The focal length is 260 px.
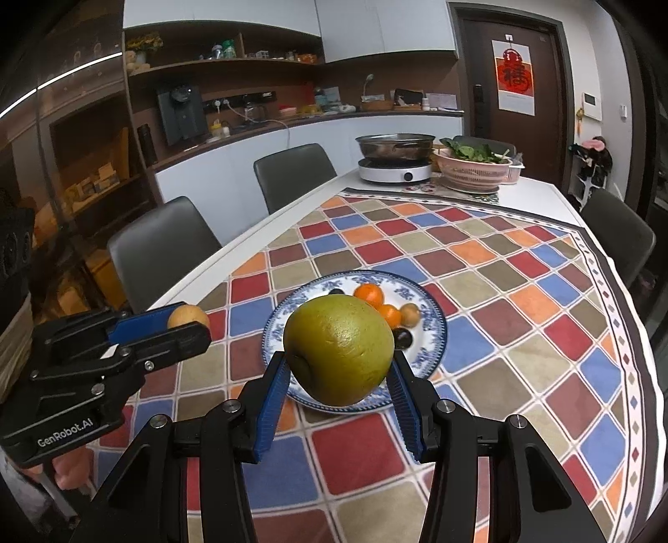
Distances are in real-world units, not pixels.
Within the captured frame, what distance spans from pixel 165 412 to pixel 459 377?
34.0 cm

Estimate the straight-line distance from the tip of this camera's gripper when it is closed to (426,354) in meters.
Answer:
0.157

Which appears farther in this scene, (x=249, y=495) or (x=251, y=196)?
(x=251, y=196)

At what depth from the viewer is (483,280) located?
1.140ft

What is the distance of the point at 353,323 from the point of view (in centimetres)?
9.8

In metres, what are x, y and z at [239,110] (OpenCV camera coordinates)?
(-0.644, -1.157, 1.303)

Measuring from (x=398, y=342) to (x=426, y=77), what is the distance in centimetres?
217.8

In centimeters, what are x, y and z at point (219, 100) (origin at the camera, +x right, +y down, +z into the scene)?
(-73.2, -115.9, 115.9)

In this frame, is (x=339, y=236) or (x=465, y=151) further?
(x=465, y=151)

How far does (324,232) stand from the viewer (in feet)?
1.768

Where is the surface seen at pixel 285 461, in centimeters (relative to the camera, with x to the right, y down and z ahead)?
(-4.7, 15.8, 19.2)

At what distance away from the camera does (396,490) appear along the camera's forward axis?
0.160 metres

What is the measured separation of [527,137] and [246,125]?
2197mm

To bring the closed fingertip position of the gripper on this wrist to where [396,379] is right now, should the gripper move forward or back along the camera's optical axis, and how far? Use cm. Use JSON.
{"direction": "back", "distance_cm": 3.2}

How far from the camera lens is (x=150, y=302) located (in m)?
0.685

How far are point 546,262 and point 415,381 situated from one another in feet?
1.478

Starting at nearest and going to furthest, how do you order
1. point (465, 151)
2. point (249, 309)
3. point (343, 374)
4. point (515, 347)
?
point (343, 374)
point (515, 347)
point (249, 309)
point (465, 151)

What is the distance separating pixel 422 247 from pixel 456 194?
0.340 meters

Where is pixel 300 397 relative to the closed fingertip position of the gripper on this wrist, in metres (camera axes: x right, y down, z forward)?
(-0.038, 0.070, 0.104)

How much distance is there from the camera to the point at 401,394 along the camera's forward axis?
0.293 feet

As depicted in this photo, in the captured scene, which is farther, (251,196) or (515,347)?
(251,196)

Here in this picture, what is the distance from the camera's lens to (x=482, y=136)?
1.666 metres

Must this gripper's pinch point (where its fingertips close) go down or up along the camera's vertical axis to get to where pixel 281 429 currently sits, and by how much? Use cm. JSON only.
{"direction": "down", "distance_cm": 10.1}

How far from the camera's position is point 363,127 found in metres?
1.729

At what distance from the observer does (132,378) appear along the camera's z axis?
83 millimetres

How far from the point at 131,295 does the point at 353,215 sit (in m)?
0.736

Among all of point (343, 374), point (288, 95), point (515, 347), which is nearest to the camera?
point (343, 374)
